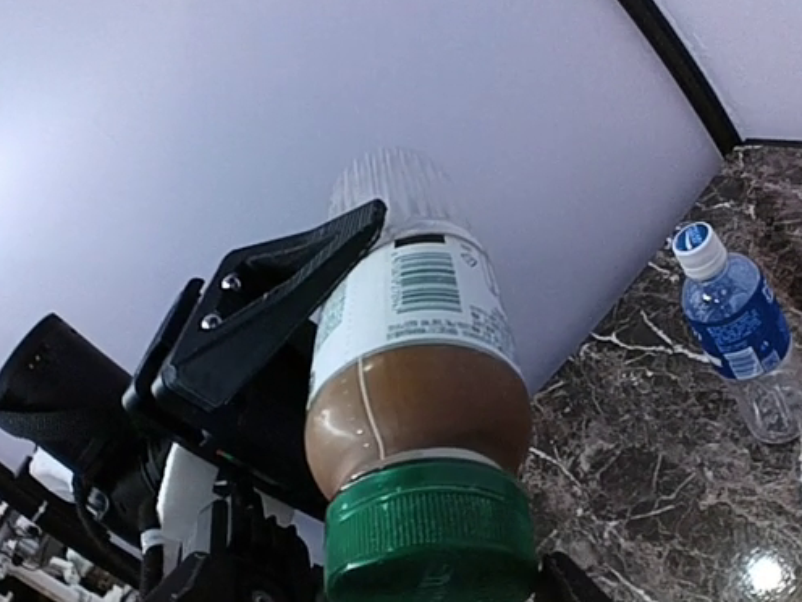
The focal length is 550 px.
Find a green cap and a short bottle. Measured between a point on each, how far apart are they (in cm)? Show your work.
Green cap: at (429, 536), depth: about 8.4 cm
Short bottle: at (417, 429), depth: about 10.3 cm
Difference in the image plane: about 1.4 cm
Depth difference = 10.3 - 8.4 = 1.9 cm
Straight-line distance = sqrt(difference in the image plane^2 + depth difference^2) = sqrt(1.4^2 + 1.9^2) = 2.4 cm
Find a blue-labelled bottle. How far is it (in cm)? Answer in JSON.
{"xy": [734, 316], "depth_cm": 29.9}
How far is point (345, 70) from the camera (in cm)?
56.8
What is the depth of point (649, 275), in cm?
62.8
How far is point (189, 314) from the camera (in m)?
0.179
